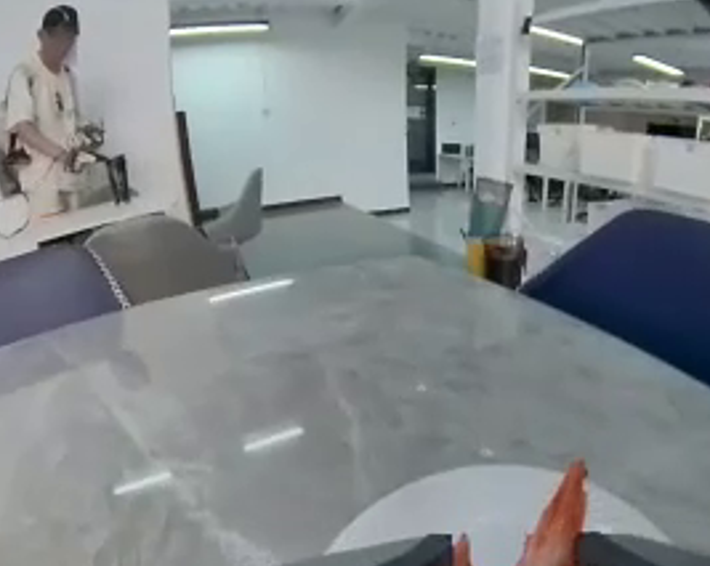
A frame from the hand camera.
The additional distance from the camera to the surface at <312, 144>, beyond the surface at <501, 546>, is 5.43 metres.
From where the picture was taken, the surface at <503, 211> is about 2.22 metres away.
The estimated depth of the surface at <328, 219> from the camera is 4.99 metres.
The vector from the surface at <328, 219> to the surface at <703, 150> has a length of 4.20 metres.
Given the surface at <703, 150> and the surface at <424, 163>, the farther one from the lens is the surface at <424, 163>.
